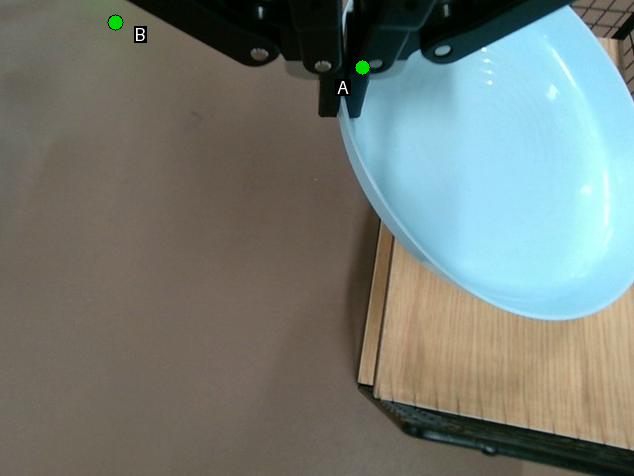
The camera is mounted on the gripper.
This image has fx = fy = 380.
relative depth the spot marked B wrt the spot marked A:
42 centimeters.
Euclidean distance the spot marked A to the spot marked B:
57 centimeters.
